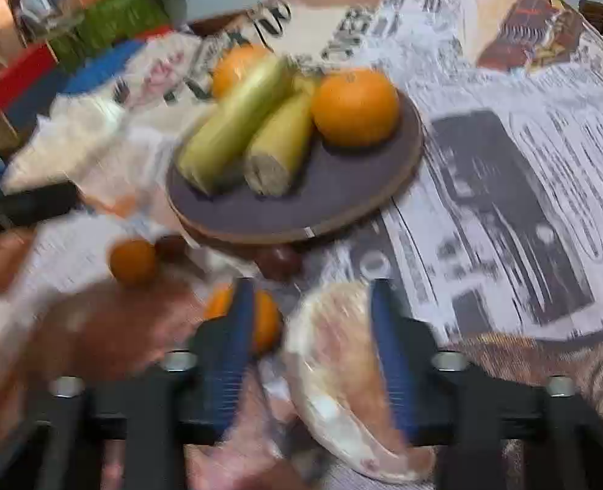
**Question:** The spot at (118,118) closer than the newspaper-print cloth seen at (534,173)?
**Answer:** Yes.

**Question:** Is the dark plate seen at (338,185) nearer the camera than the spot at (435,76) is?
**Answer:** Yes.

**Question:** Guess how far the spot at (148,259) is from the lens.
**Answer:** 0.228 m.

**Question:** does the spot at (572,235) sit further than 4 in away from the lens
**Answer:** Yes.

